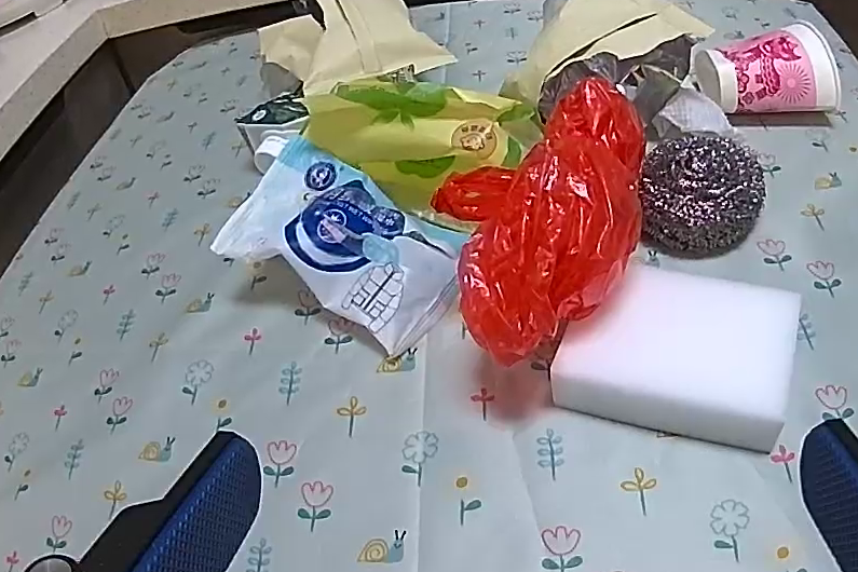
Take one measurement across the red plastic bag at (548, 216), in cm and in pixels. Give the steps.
Physical span ≈ 6.1 cm
Edge pixels: (515, 170), (606, 295)
Span in pixels = √((606 − 515)² + (295 − 170)²) = 155 px
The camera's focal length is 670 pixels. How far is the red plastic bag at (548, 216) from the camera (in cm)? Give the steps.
Distance from the camera = focal length × physical span / span in pixels = 670 × 6.1 / 155 = 26.4 cm
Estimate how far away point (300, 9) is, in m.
0.477
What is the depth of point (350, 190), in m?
0.343
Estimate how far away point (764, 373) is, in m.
0.256
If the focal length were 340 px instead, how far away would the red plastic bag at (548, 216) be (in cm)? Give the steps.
Distance from the camera = focal length × physical span / span in pixels = 340 × 6.1 / 155 = 13.4 cm
